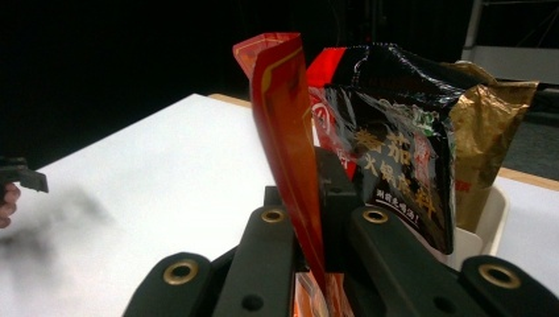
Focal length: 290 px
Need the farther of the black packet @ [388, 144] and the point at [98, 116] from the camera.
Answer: The point at [98, 116]
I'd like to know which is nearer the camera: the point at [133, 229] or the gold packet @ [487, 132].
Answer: The gold packet @ [487, 132]
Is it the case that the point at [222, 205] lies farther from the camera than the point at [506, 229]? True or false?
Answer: True
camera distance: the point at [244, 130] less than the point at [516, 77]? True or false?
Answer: True
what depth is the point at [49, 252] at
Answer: Approx. 38.6 cm
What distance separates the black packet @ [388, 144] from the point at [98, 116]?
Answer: Approx. 129.6 cm
